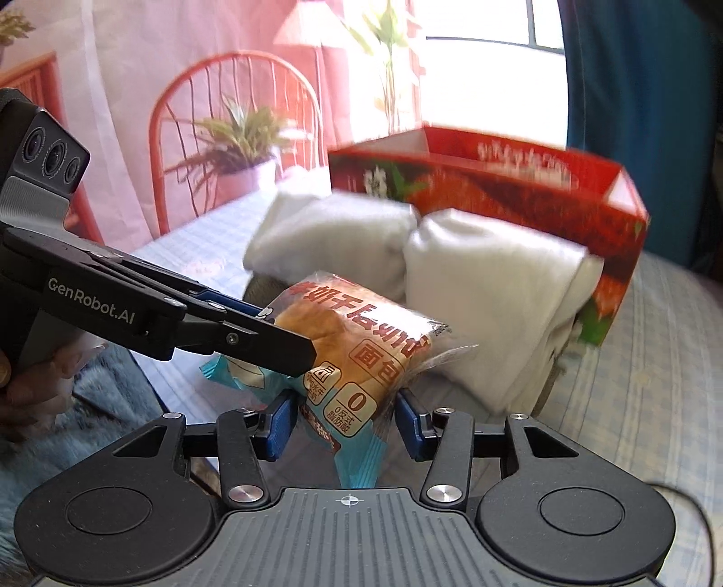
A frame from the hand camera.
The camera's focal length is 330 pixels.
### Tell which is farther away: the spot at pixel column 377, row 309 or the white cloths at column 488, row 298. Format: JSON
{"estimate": "white cloths at column 488, row 298"}

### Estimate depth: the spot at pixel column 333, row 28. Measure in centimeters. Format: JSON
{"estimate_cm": 59.0}

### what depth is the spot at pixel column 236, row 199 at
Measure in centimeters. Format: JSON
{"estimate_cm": 62.7}

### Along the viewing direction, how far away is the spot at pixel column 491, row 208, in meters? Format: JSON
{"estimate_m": 0.248}

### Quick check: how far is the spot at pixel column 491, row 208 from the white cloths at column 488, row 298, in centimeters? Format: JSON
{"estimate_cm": 10.5}

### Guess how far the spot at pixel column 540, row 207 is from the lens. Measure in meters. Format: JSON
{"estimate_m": 0.219}

